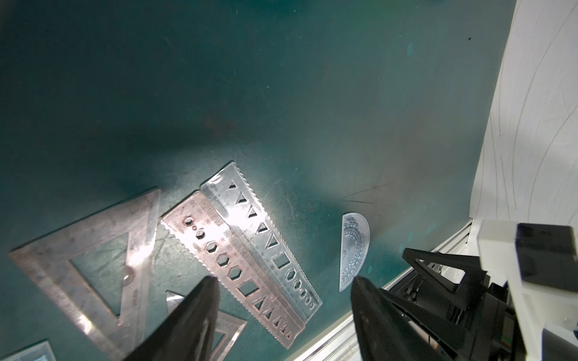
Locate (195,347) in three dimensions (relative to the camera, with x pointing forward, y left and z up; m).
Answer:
(0.076, 0.034, -0.061)

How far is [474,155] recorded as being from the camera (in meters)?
0.459

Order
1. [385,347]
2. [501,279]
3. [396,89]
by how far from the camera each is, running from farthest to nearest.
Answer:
[396,89], [501,279], [385,347]

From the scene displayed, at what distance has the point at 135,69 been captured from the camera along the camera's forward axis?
4.37 inches

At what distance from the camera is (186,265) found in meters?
0.149

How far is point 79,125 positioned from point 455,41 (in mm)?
439

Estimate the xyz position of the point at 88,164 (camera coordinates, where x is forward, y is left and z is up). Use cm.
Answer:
(10.8, 10.6, 0.5)

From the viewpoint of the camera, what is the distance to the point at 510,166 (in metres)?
0.485

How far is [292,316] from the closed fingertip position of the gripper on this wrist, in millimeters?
163

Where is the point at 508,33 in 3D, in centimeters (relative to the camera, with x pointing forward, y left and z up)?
(41.8, -46.2, 27.5)

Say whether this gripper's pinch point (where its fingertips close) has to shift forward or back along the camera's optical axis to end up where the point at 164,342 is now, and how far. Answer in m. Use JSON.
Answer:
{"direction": "back", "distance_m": 0.037}

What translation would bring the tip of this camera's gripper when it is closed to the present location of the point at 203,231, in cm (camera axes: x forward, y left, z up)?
(5.6, 6.2, 1.1)

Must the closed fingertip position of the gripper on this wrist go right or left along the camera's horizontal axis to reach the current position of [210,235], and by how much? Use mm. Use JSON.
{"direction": "left", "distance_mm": 57}

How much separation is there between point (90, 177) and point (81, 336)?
0.307 ft

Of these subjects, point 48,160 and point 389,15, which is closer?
point 48,160

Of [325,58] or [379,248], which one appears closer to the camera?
[325,58]

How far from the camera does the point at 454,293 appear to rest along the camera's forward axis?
0.230m

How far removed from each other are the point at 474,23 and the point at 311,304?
468mm

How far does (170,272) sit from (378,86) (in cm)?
25.7

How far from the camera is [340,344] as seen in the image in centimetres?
30.2

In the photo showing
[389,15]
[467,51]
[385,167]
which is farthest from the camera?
[467,51]

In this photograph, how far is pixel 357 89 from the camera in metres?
0.209

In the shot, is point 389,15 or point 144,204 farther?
point 389,15

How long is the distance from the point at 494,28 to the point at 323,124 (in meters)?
0.445

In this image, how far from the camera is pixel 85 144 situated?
4.18 inches

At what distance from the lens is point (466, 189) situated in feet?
1.566

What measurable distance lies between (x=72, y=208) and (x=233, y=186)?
0.089m
